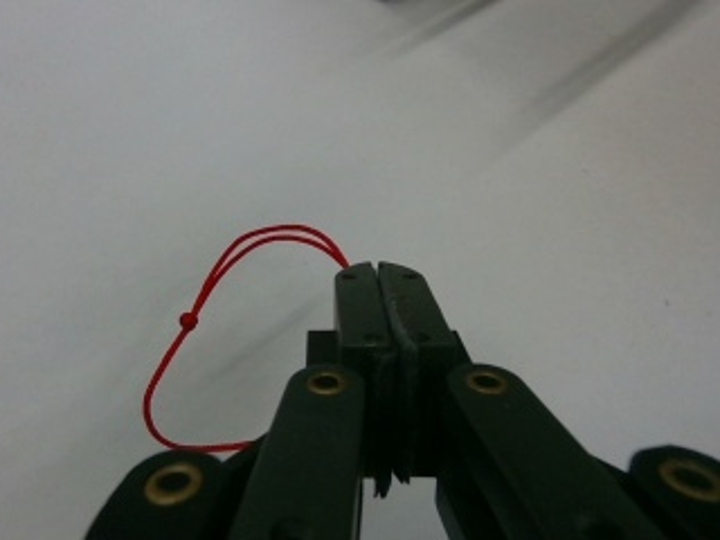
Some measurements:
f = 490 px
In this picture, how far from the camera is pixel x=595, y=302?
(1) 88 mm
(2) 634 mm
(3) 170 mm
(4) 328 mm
(3)
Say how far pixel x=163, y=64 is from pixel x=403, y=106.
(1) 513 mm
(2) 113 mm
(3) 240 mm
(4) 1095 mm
(2)
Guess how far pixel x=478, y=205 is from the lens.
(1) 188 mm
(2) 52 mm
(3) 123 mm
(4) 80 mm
(1)
